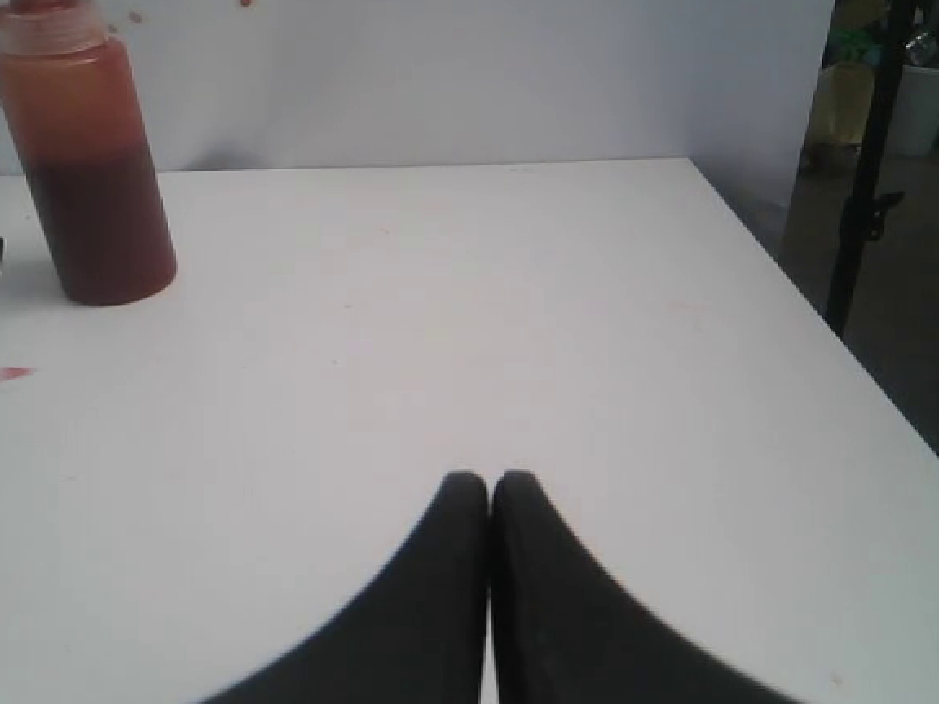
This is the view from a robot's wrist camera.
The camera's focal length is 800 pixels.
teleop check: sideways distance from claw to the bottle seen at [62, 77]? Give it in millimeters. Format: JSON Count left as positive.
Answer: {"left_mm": 217}
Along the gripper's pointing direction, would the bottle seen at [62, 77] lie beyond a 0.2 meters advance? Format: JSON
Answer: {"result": true}
